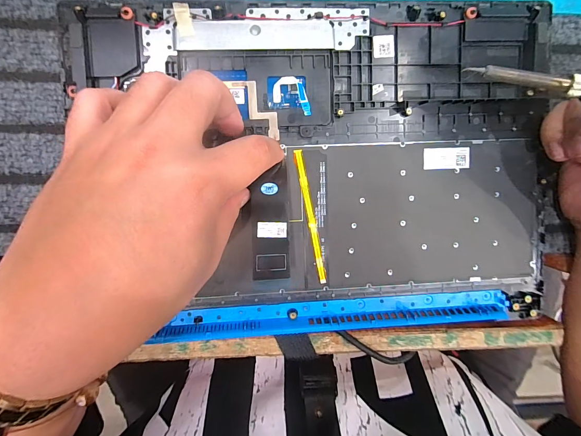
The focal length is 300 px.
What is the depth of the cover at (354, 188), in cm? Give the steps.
Edge pixels: (63, 62), (548, 62)
True size ≈ 34.8 cm
Apparent size = 548 - 63 = 485 px
Depth = focal length × true size / apparent size = 300 × 34.8 / 485 = 21.5 cm
